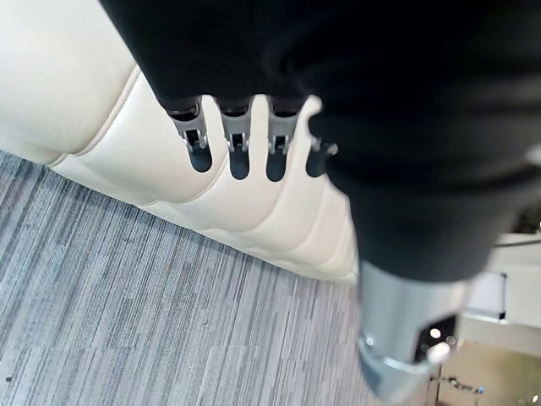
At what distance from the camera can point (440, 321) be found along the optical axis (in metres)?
0.07

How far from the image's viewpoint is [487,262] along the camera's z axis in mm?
67

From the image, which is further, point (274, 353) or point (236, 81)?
point (274, 353)

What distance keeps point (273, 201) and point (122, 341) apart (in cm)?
57.5

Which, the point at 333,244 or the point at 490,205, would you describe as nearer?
the point at 490,205

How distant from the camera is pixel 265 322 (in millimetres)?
1244

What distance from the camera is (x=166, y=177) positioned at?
0.43 m

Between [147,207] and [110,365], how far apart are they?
1.507 feet

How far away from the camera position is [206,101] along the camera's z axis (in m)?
0.43

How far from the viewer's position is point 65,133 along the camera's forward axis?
0.34 metres

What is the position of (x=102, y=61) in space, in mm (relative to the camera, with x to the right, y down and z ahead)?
(-206, -187, 315)

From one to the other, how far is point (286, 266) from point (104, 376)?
26.00 inches

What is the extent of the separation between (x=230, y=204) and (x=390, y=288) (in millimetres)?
479

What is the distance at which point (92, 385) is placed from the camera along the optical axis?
2.207ft

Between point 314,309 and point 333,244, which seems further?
point 314,309

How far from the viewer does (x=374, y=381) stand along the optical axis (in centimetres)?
9.3

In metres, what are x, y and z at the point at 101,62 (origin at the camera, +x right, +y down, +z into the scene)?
(-0.208, -0.185, 0.314)

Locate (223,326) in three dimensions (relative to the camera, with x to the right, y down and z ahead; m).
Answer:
(-0.205, 0.420, 1.030)

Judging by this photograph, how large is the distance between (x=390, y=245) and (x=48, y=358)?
81.6 centimetres

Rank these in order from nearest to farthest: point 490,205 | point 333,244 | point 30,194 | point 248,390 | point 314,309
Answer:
point 490,205 < point 30,194 < point 333,244 < point 248,390 < point 314,309

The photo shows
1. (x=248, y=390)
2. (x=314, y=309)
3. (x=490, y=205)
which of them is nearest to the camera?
(x=490, y=205)

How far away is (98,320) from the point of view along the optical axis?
2.227ft

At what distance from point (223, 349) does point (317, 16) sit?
1.15 metres
